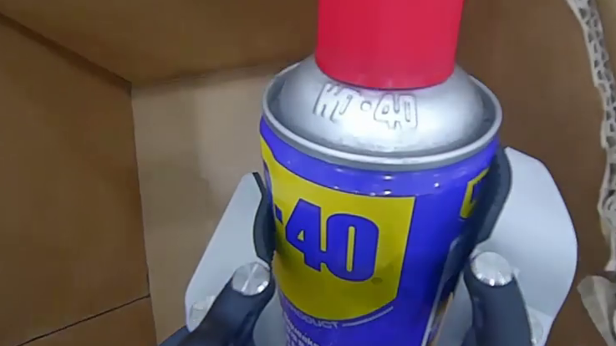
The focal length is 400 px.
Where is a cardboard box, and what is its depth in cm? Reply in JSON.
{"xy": [24, 155], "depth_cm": 17.5}
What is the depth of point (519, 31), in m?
0.160
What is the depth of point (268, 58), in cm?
26.1
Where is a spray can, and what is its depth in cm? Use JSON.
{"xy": [352, 255], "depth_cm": 9.5}
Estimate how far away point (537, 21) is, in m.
0.144
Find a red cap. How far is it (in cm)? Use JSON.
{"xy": [392, 4], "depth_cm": 7.6}
